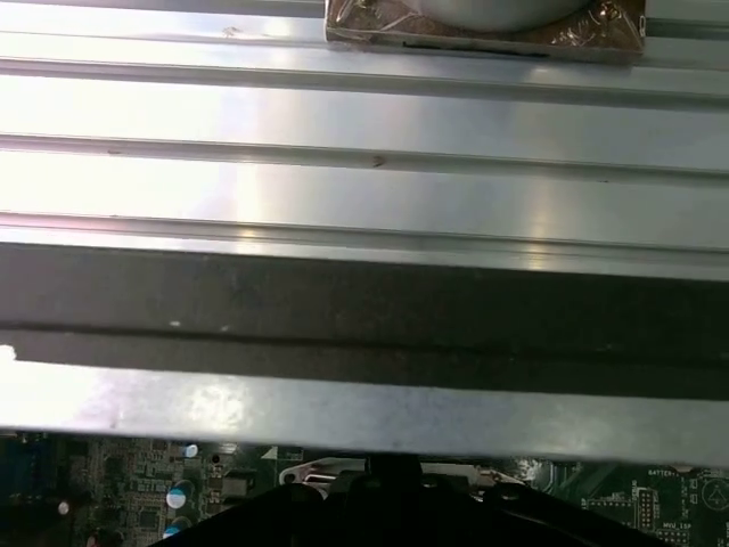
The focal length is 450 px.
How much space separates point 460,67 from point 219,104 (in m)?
0.124

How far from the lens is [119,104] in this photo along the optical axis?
22.7 centimetres

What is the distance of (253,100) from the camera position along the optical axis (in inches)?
8.96

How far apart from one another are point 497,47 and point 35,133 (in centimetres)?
23.6

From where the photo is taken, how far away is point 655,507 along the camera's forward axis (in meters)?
0.187

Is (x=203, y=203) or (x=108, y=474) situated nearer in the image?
(x=108, y=474)

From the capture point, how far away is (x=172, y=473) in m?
0.188

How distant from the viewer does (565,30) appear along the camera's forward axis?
0.729 ft

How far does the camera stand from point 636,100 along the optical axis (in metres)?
0.231

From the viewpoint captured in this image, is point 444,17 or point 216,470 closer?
point 216,470

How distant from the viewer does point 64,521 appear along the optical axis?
180 millimetres

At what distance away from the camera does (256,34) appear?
0.231 metres

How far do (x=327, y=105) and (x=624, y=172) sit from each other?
15.5cm

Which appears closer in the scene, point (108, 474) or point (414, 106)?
point (108, 474)

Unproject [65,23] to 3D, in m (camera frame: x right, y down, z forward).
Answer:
(-0.152, -0.131, 0.230)

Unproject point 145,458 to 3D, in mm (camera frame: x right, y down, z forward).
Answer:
(-91, 76, 188)

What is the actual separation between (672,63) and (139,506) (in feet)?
1.079
